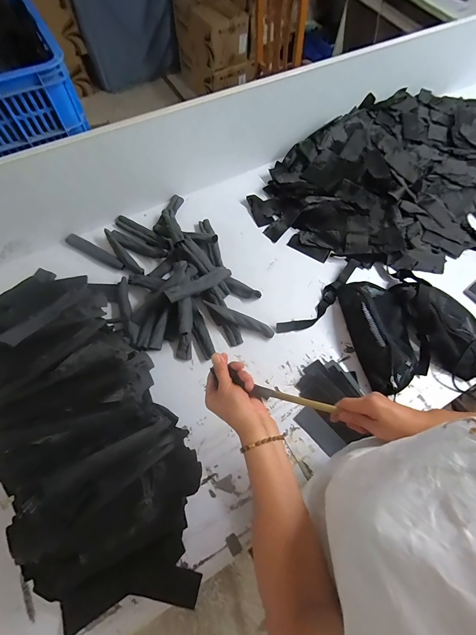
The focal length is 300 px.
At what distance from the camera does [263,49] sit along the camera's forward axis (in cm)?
183.3

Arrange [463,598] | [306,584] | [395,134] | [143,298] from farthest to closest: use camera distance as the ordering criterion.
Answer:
[395,134], [143,298], [306,584], [463,598]

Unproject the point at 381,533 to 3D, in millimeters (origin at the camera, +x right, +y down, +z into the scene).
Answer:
(108, 162, 223)

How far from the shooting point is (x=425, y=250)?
862 mm

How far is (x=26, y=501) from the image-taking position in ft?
1.26

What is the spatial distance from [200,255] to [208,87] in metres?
2.18

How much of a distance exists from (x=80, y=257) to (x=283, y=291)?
57.4 centimetres

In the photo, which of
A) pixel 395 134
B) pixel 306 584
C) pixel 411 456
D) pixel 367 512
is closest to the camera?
pixel 367 512

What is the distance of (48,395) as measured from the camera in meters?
0.45

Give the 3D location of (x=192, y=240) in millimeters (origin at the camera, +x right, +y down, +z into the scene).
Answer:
(-121, -204, 785)

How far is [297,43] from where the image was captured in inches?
62.74

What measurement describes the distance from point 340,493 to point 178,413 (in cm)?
41.3

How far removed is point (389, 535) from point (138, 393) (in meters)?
0.42

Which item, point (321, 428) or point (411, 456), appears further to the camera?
point (321, 428)

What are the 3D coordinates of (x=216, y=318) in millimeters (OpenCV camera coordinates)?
(-54, 2, 737)

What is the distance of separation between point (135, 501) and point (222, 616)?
1.06 meters

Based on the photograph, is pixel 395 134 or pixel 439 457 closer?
pixel 439 457

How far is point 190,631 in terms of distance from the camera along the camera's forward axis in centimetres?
108.1

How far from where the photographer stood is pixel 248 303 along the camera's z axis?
0.78 meters

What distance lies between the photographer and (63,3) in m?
1.91

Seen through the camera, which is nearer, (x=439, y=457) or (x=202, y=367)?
(x=439, y=457)

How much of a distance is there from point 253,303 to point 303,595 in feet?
1.88

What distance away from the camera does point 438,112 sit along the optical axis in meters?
1.05
